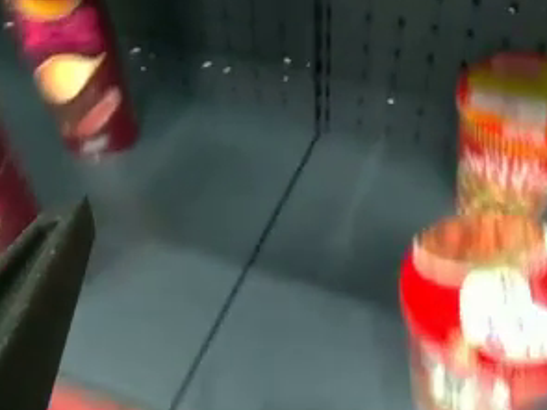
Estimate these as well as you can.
In the real scene, the spot at (403, 26) and the spot at (373, 156) are separated by 11.3 centimeters, point to point.
The distance of the spot at (377, 156) from the spot at (319, 54) is about 9.8 centimeters.
Depth-wise, of the spot at (373, 156) and the spot at (486, 401), the nearer is the spot at (486, 401).
The 3D distance between the spot at (260, 251) and the spot at (486, 401) comes to 20.9 centimeters.
The distance between the lens and the spot at (403, 26) is 45.7 centimeters.
The spot at (260, 251) sits 45.9 centimeters from the camera.
